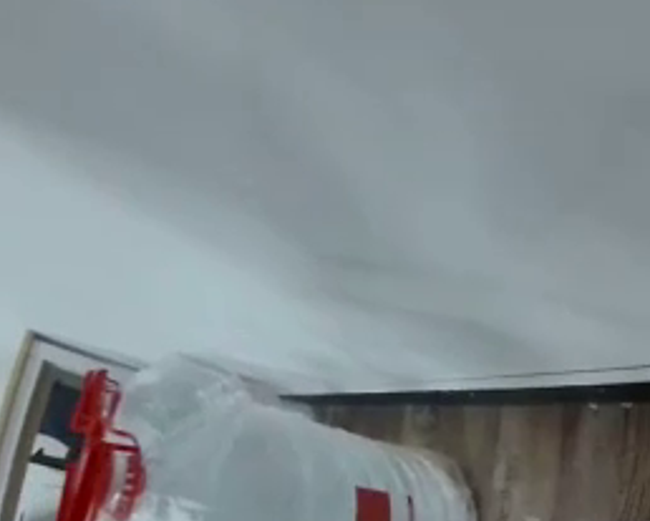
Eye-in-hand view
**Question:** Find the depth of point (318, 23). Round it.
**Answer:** ~15 cm

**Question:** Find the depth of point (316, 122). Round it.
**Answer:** ~20 cm

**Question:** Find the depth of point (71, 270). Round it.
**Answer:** ~45 cm

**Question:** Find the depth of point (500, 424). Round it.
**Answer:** ~50 cm

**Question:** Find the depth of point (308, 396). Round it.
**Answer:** ~82 cm

